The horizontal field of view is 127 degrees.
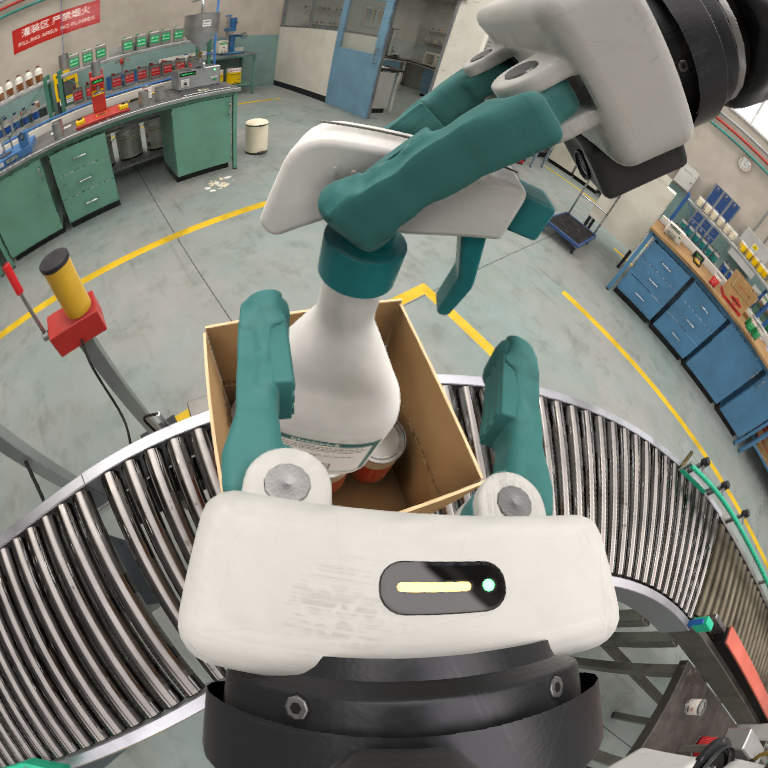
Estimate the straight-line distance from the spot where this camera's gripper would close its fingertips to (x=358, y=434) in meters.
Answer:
0.110

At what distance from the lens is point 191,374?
1.563 meters

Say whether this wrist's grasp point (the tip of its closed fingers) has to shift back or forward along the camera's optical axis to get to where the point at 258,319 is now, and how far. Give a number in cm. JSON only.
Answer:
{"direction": "back", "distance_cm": 2.5}

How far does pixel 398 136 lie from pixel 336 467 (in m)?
0.241

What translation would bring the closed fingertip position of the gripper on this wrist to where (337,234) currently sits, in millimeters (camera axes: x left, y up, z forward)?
(21, 38, -3)

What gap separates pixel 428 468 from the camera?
504 mm

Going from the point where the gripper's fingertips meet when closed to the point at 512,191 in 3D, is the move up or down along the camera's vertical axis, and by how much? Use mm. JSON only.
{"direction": "up", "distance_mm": 42}

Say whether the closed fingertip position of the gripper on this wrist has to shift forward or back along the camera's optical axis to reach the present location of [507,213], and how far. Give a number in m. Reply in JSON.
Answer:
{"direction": "back", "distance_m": 0.024}

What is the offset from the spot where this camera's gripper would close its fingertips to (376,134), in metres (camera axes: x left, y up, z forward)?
(0.006, 0.061, -0.033)

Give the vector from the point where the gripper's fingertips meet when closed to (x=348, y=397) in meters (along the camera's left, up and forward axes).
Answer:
(0.023, -0.025, 0.069)

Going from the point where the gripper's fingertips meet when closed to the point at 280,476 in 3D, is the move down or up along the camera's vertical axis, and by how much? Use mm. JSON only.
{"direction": "down", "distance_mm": 36}

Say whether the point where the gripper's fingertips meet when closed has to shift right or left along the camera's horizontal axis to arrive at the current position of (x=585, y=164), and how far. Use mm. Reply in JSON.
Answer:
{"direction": "right", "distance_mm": 62}

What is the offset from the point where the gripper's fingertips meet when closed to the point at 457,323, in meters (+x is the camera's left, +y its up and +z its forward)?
(-0.463, 0.366, 2.016)

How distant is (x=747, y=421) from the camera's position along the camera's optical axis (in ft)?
7.043

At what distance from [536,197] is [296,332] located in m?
0.125

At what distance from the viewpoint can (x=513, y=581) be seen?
0.044 meters

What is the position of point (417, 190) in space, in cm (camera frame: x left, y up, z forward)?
(-0.8, 4.8, 7.7)

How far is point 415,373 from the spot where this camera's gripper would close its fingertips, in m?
0.362

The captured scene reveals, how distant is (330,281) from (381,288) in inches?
0.78

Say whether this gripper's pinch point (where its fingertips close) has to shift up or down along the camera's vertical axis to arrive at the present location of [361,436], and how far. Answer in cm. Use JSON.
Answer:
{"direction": "down", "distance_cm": 5.1}
